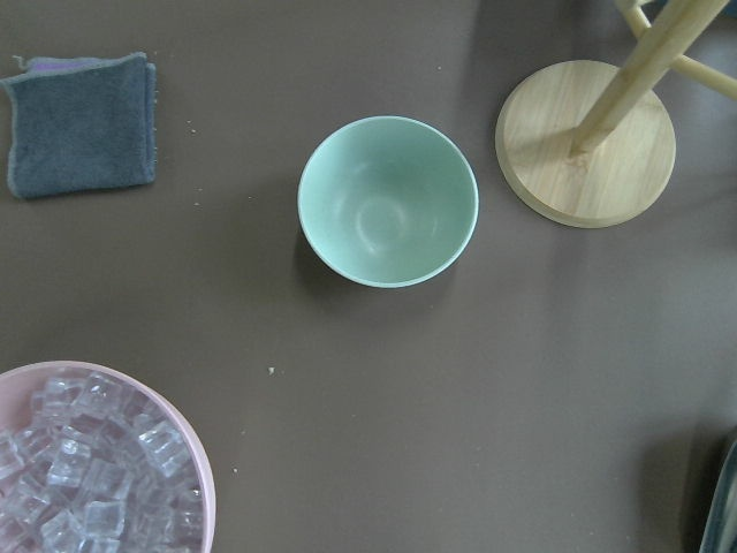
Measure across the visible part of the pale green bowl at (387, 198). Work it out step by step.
Physical size: about 13.3 cm
Opposite edges: (298, 202), (477, 202)
Apparent size = 477 - 298 = 179 px
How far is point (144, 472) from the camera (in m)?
0.352
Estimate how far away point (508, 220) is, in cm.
45.0
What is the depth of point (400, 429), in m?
0.418
